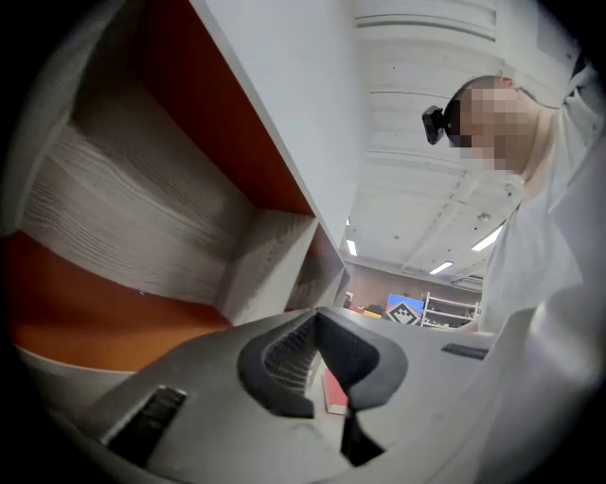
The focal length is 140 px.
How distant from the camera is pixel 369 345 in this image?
0.06 metres

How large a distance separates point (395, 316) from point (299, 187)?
1.110ft

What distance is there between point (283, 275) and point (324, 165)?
0.44 m

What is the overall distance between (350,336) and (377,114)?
1813 millimetres

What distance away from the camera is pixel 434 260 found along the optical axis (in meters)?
3.19

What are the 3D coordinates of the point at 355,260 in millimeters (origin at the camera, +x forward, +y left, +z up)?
(5021, -1658, -794)

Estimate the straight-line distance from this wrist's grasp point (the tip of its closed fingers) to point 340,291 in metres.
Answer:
0.61

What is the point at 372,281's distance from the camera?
15.465 ft

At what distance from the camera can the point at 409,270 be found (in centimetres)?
420.7

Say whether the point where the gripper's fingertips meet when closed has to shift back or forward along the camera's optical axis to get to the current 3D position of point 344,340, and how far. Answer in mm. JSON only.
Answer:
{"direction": "back", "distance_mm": 41}

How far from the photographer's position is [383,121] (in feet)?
3.73

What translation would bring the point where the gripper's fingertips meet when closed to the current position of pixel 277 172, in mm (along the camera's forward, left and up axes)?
(56, 48, 136)

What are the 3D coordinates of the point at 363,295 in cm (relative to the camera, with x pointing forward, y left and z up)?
(461.6, -185.5, -199.2)

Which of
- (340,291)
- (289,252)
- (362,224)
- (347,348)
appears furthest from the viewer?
(362,224)

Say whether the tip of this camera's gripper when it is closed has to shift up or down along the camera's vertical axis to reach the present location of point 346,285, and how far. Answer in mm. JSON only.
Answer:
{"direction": "down", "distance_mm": 176}

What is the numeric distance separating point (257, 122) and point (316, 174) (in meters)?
0.36

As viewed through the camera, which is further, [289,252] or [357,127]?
[357,127]

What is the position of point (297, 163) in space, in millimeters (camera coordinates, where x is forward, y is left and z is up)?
(346, 32, 200)

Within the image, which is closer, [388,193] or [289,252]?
[289,252]

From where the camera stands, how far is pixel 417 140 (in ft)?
3.75

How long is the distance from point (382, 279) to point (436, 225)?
311.4cm

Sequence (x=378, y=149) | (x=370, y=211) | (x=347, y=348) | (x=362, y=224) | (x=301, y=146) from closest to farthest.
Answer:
(x=347, y=348)
(x=301, y=146)
(x=378, y=149)
(x=370, y=211)
(x=362, y=224)

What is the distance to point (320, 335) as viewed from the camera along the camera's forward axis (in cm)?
9.0

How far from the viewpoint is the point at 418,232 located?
253.1 centimetres

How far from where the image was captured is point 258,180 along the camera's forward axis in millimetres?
189
